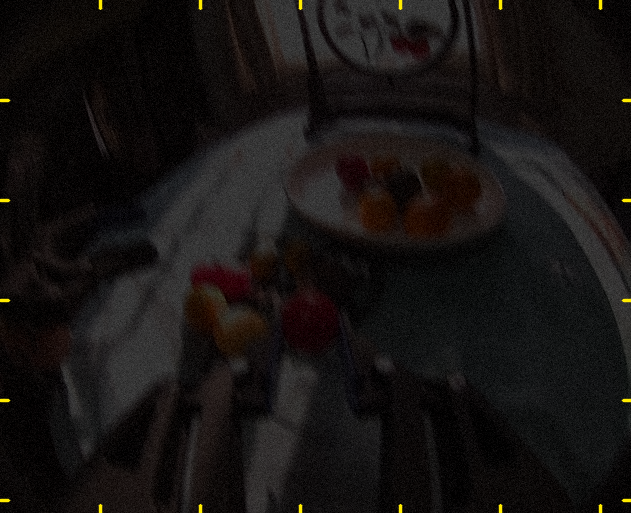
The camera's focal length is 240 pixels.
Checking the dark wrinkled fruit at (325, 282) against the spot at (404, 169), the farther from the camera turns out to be the spot at (404, 169).
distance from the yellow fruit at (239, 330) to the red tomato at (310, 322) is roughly 5.9 centimetres
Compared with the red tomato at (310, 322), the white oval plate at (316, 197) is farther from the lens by 16.6 centimetres.
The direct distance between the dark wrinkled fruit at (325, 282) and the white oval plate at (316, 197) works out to 13.3 centimetres.
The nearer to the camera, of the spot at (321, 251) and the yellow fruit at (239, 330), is the yellow fruit at (239, 330).
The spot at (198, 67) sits 114.3 centimetres from the camera.
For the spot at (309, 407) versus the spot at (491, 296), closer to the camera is the spot at (309, 407).
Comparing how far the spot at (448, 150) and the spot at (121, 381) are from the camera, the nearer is the spot at (121, 381).
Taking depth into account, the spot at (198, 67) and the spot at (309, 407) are 189.1 centimetres apart.
